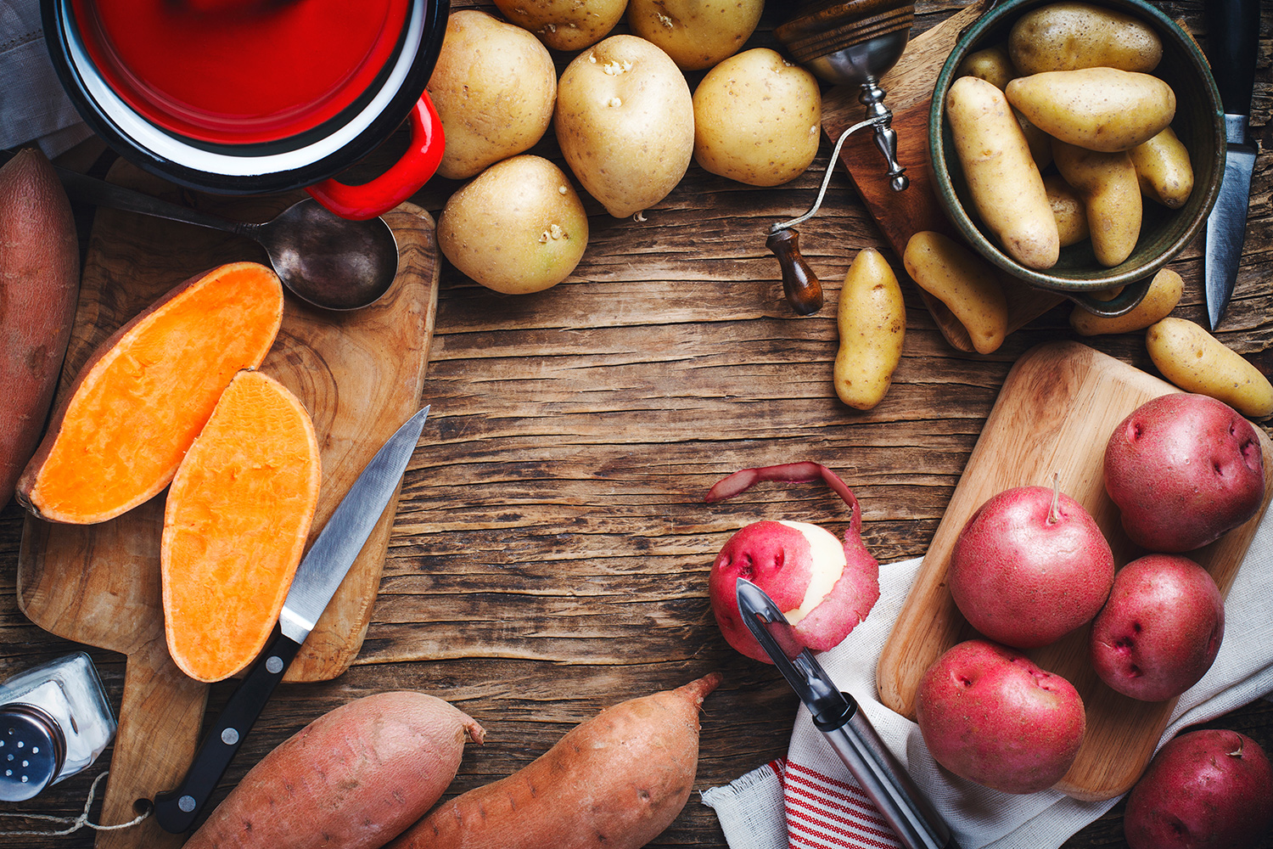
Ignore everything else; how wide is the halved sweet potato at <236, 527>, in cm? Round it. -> Approx. 6 centimeters.
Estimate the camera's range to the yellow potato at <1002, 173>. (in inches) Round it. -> Approx. 14 inches.
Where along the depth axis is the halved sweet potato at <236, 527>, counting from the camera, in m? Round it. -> Approx. 0.35 meters.
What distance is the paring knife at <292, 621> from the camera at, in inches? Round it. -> Approx. 15 inches.
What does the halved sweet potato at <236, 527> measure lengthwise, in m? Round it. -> Approx. 0.13 meters.
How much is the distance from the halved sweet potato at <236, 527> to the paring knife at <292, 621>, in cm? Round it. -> Approx. 5 centimeters.
